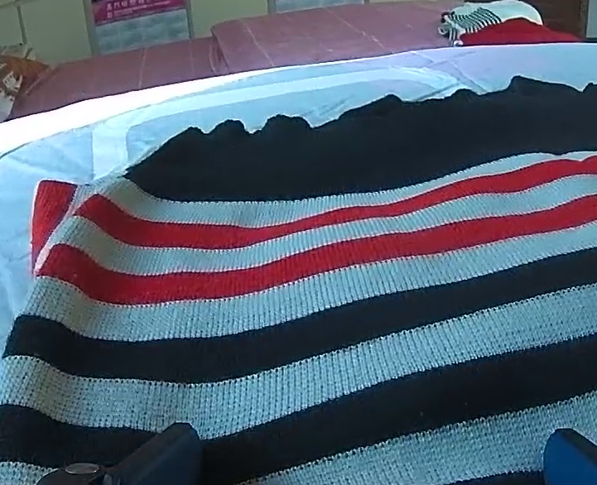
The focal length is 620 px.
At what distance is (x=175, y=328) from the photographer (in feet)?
0.639

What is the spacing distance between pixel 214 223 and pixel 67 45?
8.172ft

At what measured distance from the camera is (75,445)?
152 millimetres

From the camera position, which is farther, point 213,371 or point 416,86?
point 416,86

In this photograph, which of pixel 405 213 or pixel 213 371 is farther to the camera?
pixel 405 213

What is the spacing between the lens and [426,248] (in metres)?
0.214

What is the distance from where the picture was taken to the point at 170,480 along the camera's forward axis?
120 mm

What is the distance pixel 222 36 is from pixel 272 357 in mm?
1802

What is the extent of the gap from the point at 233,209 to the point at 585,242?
0.458 feet

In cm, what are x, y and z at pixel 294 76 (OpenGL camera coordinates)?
(-0.5, 12.7, -46.6)

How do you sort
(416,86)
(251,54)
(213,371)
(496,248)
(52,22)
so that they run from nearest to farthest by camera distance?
1. (213,371)
2. (496,248)
3. (416,86)
4. (251,54)
5. (52,22)

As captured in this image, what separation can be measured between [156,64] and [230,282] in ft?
5.542

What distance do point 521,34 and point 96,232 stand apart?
137.4cm

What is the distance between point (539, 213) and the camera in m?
0.224

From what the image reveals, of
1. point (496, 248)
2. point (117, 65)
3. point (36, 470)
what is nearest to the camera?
point (36, 470)

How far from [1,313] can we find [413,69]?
33.9 cm

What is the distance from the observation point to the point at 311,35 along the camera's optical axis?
1.643 metres

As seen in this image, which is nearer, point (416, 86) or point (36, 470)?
point (36, 470)

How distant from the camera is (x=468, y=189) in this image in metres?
0.249

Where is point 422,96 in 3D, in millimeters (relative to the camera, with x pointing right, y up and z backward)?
(79, 96, -395)

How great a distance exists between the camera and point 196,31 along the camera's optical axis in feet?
8.232

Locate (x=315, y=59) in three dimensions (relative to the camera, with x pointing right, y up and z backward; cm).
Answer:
(3.3, 41.8, -138.1)

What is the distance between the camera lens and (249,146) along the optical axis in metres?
0.312
